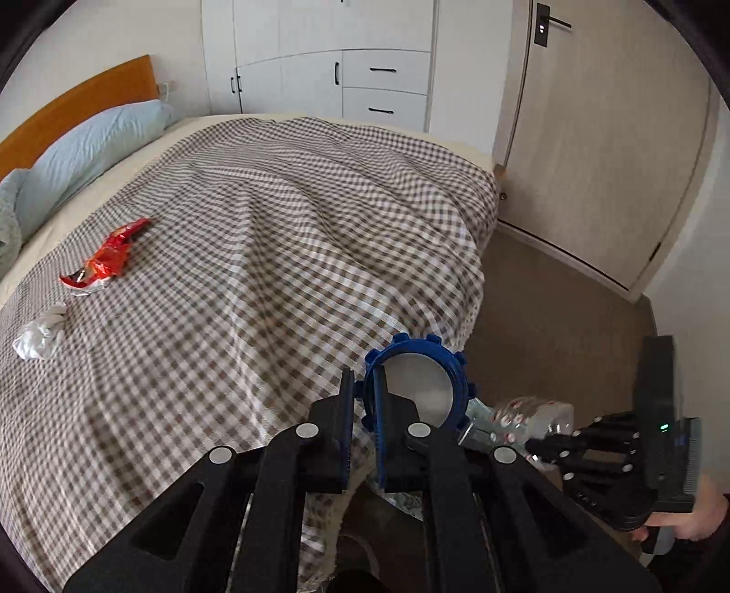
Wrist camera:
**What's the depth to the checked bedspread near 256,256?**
Around 26.7 cm.

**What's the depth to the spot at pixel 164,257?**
Around 29.5 cm.

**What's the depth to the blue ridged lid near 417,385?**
Around 12.3 cm.

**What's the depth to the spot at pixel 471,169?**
Around 41.9 cm.

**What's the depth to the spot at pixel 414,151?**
Around 47.3 cm.

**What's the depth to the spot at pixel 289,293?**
Around 24.6 cm.

